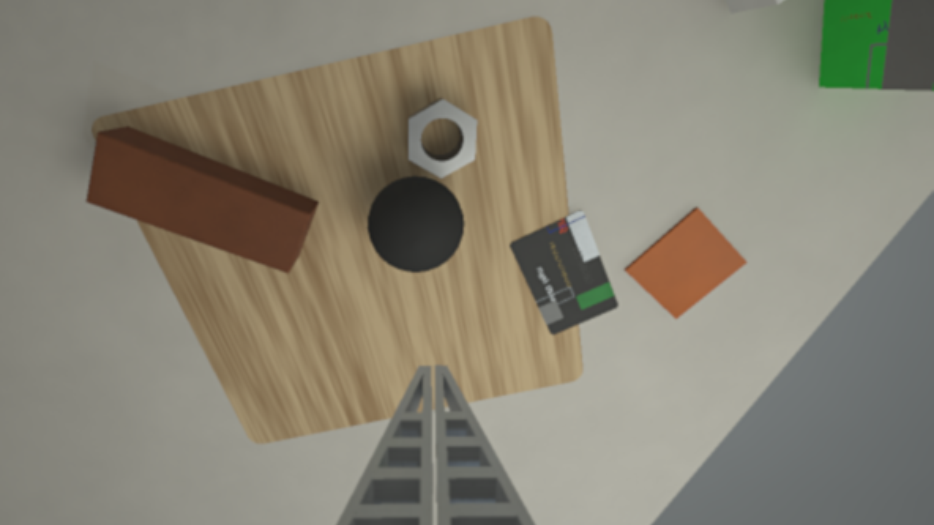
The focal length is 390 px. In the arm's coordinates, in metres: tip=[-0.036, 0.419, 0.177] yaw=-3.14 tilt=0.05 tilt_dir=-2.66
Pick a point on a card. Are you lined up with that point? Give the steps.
Card: pixel (565, 273)
Where the gripper would land: (422, 242)
Gap right in the picture ≈ 0.102 m
Gap up in the picture ≈ -0.052 m
Picture right, in the arm's axes = (cos(yaw), sin(yaw)) = (cos(-3.14), sin(-3.14)) = (-1.000, -0.002)
Picture up, in the arm's axes = (-sin(yaw), cos(yaw)) = (0.002, -1.000)
Move = gap right × picture right + gap up × picture up = 0.102 × (-1.000, -0.002) + (-0.052) × (0.002, -1.000) = (-0.102, 0.052) m
New position = tip + move = (-0.036, 0.419) + (-0.102, 0.052) = (-0.138, 0.471) m
Distance to move = √((-0.102)² + 0.052²) = 0.114 m
Lined up (within 0.02 m)? 0.114 ≥ 0.02, so no
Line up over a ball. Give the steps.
Ball: pixel (415, 224)
Where the gripper would land: (422, 242)
Gap right in the picture ≈ -0.004 m
Gap up in the picture ≈ 0.009 m
Picture right, in the arm's axes = (cos(yaw), sin(yaw)) = (cos(-3.14), sin(-3.14)) = (-1.000, -0.002)
Picture up, in the arm's axes = (-sin(yaw), cos(yaw)) = (0.002, -1.000)
Move = gap right × picture right + gap up × picture up = -0.004 × (-1.000, -0.002) + 0.009 × (0.002, -1.000) = (0.004, -0.009) m
New position = tip + move = (-0.036, 0.419) + (0.004, -0.009) = (-0.032, 0.410) m
Distance to move = √(0.004² + (-0.009)²) = 0.010 m
Already lined up (within 0.02 m)? 0.010 < 0.02, so yes
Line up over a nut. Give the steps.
Nut: pixel (442, 160)
Where the gripper would land: (422, 242)
Gap right in the picture ≈ 0.013 m
Gap up in the picture ≈ 0.035 m
Picture right, in the arm's axes = (cos(yaw), sin(yaw)) = (cos(-3.14), sin(-3.14)) = (-1.000, -0.002)
Picture up, in the arm's axes = (-sin(yaw), cos(yaw)) = (0.002, -1.000)
Move = gap right × picture right + gap up × picture up = 0.013 × (-1.000, -0.002) + 0.035 × (0.002, -1.000) = (-0.013, -0.035) m
New position = tip + move = (-0.036, 0.419) + (-0.013, -0.035) = (-0.049, 0.384) m
Distance to move = √((-0.013)² + (-0.035)²) = 0.037 m
Already lined up (within 0.02 m)? 0.037 ≥ 0.02, so no
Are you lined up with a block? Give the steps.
Block: pixel (199, 197)
Where the gripper would land: (422, 242)
Gap right in the picture ≈ -0.125 m
Gap up in the picture ≈ 0.018 m
Picture right, in the arm's axes = (cos(yaw), sin(yaw)) = (cos(-3.14), sin(-3.14)) = (-1.000, -0.002)
Picture up, in the arm's axes = (-sin(yaw), cos(yaw)) = (0.002, -1.000)
Move = gap right × picture right + gap up × picture up = -0.125 × (-1.000, -0.002) + 0.018 × (0.002, -1.000) = (0.125, -0.018) m
New position = tip + move = (-0.036, 0.419) + (0.125, -0.018) = (0.089, 0.401) m
Distance to move = √(0.125² + (-0.018)²) = 0.126 m
Lined up (within 0.02 m)? 0.126 ≥ 0.02, so no
